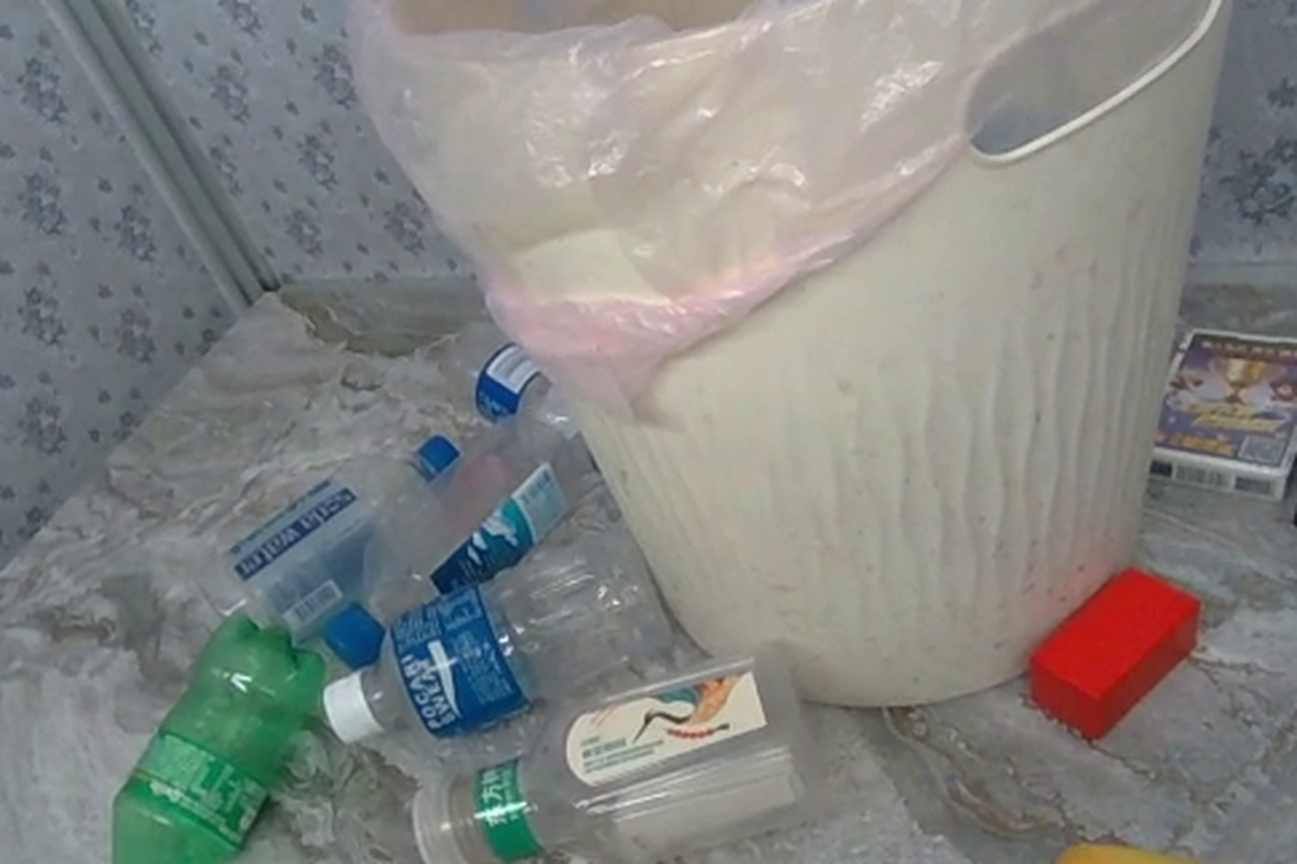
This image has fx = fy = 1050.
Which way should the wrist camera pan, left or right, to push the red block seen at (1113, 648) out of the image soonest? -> left
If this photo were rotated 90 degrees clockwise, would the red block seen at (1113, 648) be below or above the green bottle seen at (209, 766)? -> below
